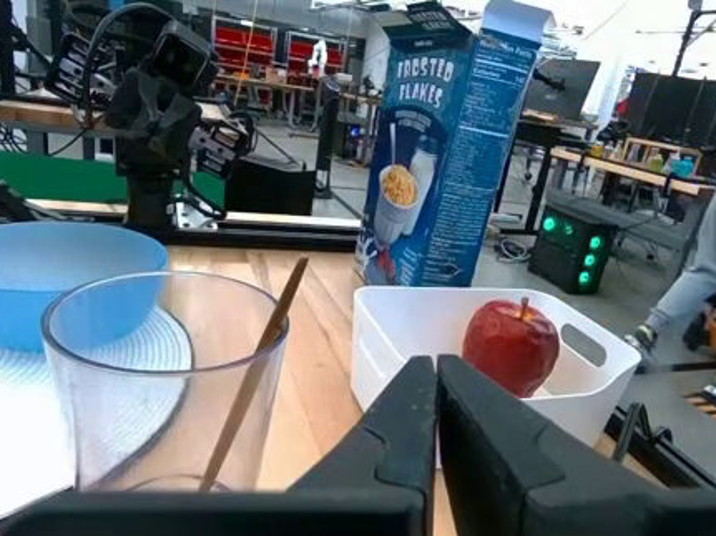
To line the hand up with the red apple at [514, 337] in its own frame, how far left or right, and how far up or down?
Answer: 94 mm to the right, 118 mm down
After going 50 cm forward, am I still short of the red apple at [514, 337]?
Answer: no
